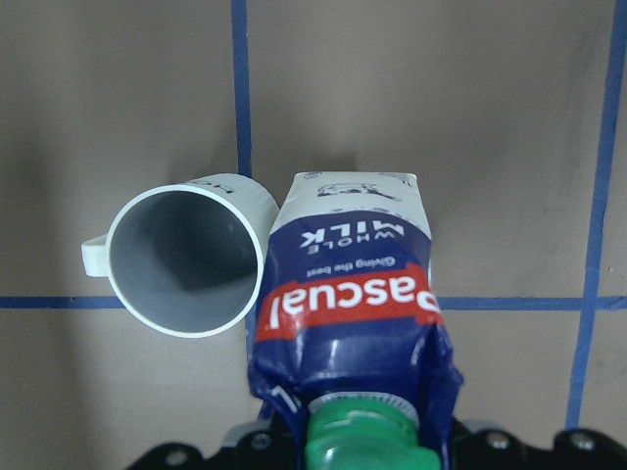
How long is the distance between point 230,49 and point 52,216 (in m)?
0.179

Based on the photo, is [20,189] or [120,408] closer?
[20,189]

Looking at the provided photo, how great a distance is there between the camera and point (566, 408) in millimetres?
343

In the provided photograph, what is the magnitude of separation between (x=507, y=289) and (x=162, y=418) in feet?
0.938

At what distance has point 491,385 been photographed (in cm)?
34.2

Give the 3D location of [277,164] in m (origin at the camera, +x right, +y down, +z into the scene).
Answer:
(-0.026, -0.049, 0.315)

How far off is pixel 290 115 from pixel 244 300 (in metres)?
0.128

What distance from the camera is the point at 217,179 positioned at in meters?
0.278

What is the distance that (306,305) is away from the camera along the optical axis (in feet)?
0.435

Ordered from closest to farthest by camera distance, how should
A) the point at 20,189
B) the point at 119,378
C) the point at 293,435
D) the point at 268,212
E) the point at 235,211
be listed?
the point at 293,435 → the point at 235,211 → the point at 268,212 → the point at 20,189 → the point at 119,378

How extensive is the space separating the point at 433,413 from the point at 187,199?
0.240 meters

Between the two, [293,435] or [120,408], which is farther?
[120,408]

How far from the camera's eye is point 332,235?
15.9 cm

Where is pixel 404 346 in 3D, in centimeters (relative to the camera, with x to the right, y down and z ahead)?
(2.4, 3.0, 12.3)

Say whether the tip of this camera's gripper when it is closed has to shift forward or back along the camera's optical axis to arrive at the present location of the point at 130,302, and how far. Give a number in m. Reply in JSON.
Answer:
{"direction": "forward", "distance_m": 0.084}

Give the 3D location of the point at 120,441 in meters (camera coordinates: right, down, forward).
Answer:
(-0.160, 0.170, 0.374)

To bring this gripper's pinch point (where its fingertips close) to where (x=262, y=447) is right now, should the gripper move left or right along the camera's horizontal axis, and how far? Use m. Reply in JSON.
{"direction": "left", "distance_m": 0.025}

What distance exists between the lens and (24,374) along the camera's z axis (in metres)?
0.366

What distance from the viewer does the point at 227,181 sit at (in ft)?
0.903

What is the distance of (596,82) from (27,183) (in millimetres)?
395

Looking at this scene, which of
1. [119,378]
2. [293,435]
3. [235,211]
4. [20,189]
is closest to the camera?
[293,435]

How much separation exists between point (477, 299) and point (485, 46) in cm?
17.1

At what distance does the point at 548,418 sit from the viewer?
34.6 cm

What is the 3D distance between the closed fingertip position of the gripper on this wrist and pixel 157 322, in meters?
0.130

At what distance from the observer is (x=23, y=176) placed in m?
0.329

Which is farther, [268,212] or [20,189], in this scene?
[20,189]

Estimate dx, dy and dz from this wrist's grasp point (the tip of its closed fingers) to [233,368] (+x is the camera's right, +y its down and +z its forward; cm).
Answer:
(-7.5, 4.6, 19.4)
